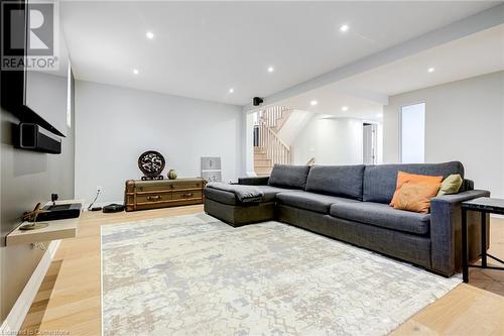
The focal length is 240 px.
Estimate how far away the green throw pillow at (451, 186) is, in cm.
217.0
